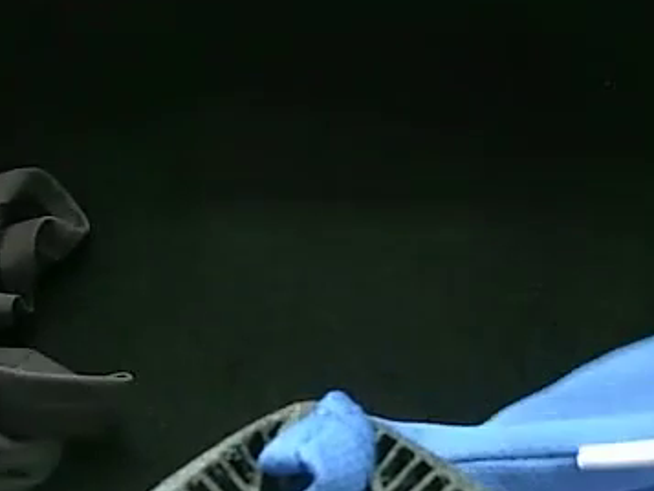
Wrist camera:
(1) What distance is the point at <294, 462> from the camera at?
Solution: 11.1 cm
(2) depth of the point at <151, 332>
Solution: 35.5 cm
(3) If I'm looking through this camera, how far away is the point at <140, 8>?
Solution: 43.8 cm
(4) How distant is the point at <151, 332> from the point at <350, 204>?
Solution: 10.2 cm
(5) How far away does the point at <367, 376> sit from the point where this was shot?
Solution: 33.4 cm
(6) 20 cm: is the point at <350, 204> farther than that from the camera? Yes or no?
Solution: yes
